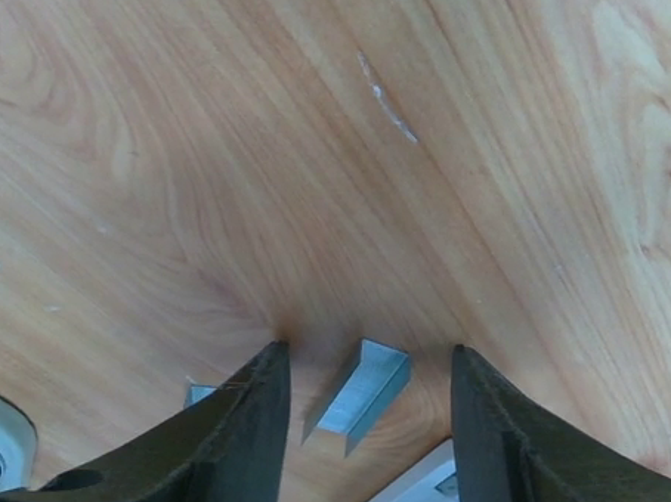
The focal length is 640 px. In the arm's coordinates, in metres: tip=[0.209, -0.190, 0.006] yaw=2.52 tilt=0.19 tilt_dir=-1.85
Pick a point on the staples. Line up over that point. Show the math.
Staples: pixel (358, 394)
Going straight down, the gripper lands at: (369, 358)
Error right in the image ≈ -0.002 m
Error up in the image ≈ -0.014 m
Image right, in the arm's axes = (cos(yaw), sin(yaw)) = (cos(2.52), sin(2.52)) = (-0.813, 0.582)
Image up, in the arm's axes = (-sin(yaw), cos(yaw)) = (-0.582, -0.813)
Move = error right · image right + error up · image up = -0.002 · (-0.813, 0.582) + (-0.014) · (-0.582, -0.813) = (0.010, 0.010) m
Target = tip + move = (0.209, -0.190) + (0.010, 0.010) = (0.219, -0.180) m
Distance to move = √(0.010² + 0.010²) = 0.014 m
Lined up before moving (within 0.02 m)? 0.014 < 0.02, so yes
